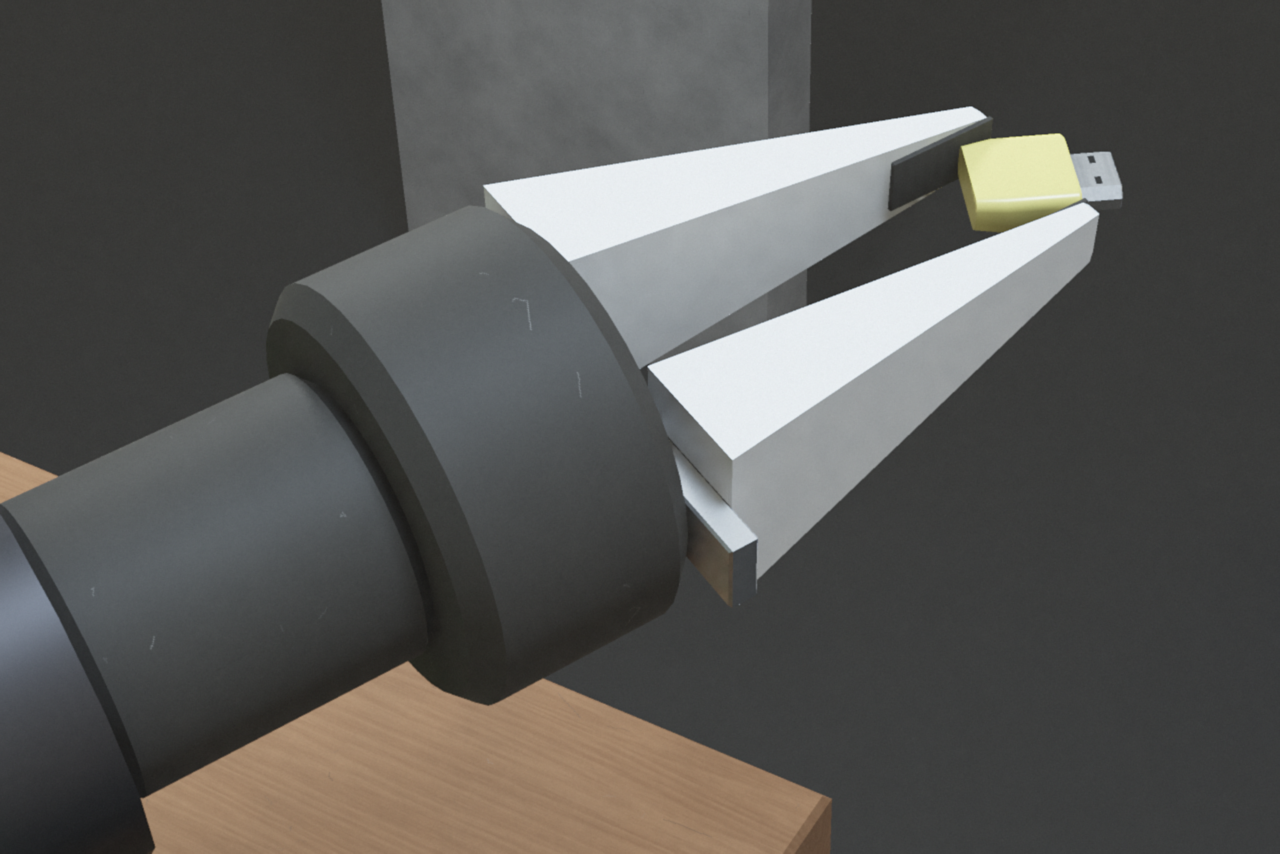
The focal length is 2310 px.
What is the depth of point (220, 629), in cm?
37.1
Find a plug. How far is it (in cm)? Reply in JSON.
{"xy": [1032, 180], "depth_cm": 45.5}
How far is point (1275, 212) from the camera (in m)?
1.95
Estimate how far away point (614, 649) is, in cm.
158.4
